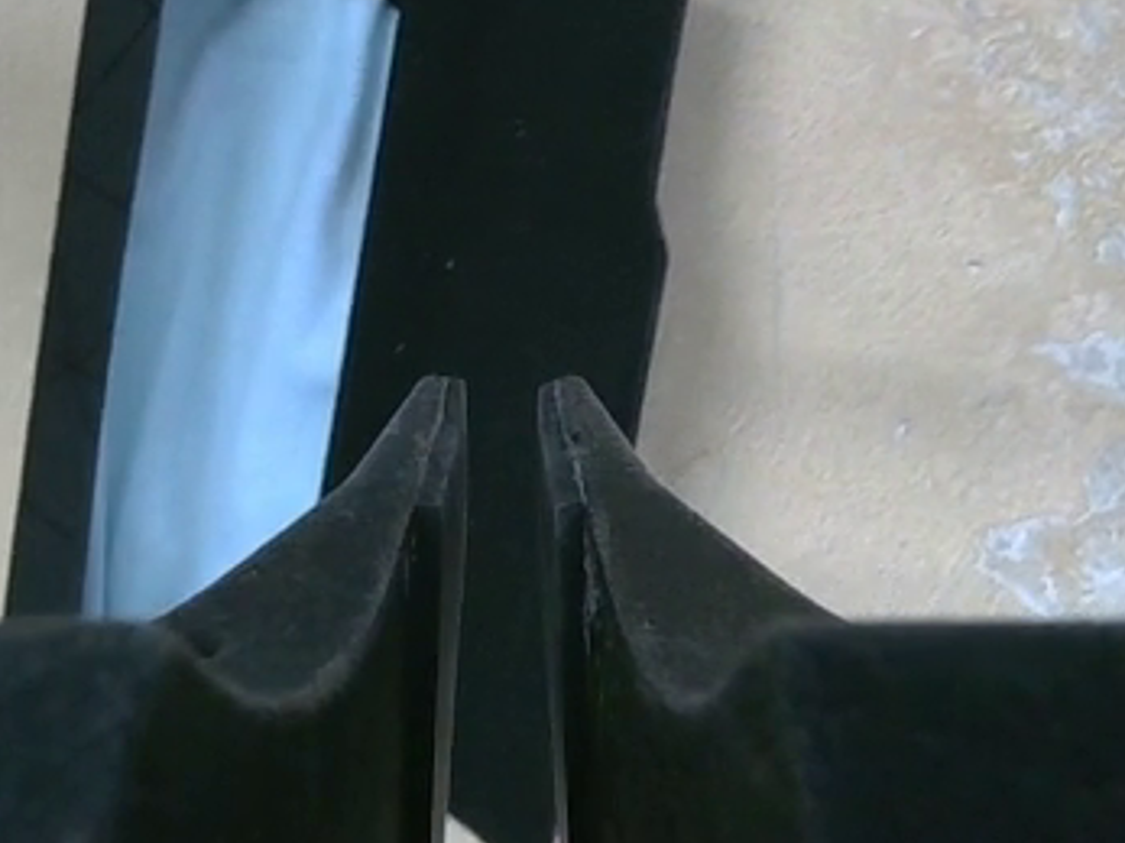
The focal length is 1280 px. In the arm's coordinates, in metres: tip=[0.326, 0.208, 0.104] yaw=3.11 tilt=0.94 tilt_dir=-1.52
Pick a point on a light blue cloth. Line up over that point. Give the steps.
Light blue cloth: at (270, 82)
Where the gripper would land: (560, 374)
Gap right in the image ≈ -0.053 m
Gap up in the image ≈ 0.054 m
Image right, in the arm's axes = (cos(yaw), sin(yaw)) = (cos(3.11), sin(3.11)) = (-1.000, 0.032)
Image up, in the arm's axes = (-sin(yaw), cos(yaw)) = (-0.032, -1.000)
Move = gap right × image right + gap up × image up = -0.053 × (-1.000, 0.032) + 0.054 × (-0.032, -1.000) = (0.051, -0.056) m
Target = tip + move = (0.326, 0.208) + (0.051, -0.056) = (0.377, 0.152) m
Distance to move = √(0.051² + (-0.056)²) = 0.076 m
Already lined up (within 0.02 m)? 0.076 ≥ 0.02, so no
